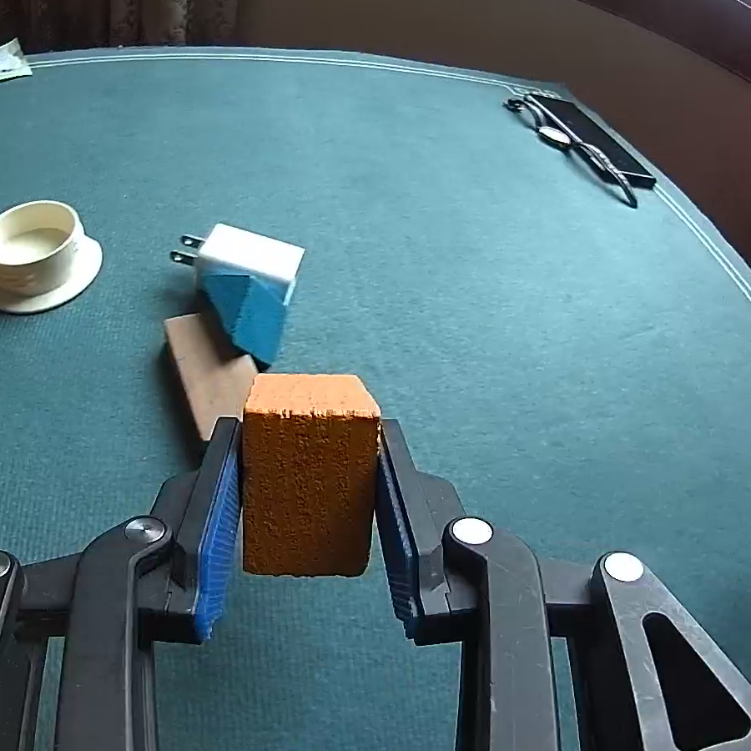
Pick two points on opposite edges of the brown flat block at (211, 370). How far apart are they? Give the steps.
Real span ~ 2.8 cm
Edges: (180, 382), (249, 357)
Span in the image = sqrt((249 - 180)**2 + (382 - 357)**2) = 73 px
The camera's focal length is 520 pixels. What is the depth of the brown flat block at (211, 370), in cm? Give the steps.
Depth = focal length * real span / span in the image = 520 * 2.8 / 73 = 19.9 cm
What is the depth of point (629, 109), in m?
0.636
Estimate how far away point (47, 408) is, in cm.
17.9
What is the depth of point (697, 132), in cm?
59.3
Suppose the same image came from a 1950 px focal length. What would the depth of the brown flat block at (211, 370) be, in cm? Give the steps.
Depth = focal length * real span / span in the image = 1950 * 2.8 / 73 = 74.8 cm
